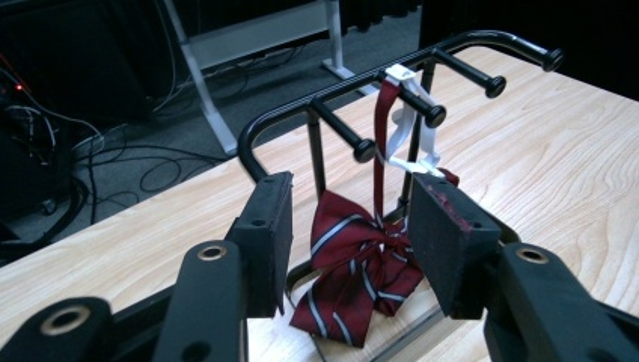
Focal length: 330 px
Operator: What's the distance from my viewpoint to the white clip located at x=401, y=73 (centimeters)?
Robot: 17.6 cm from the camera.
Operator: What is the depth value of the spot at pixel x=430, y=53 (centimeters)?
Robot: I'd estimate 20.4 cm.
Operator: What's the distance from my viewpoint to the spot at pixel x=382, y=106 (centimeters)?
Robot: The spot at pixel x=382, y=106 sits about 18.5 cm away.
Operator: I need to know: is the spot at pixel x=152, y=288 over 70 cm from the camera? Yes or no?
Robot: no
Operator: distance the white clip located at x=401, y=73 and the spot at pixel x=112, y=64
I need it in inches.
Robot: I'd say 55.5 in.
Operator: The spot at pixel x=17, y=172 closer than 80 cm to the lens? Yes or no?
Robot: no
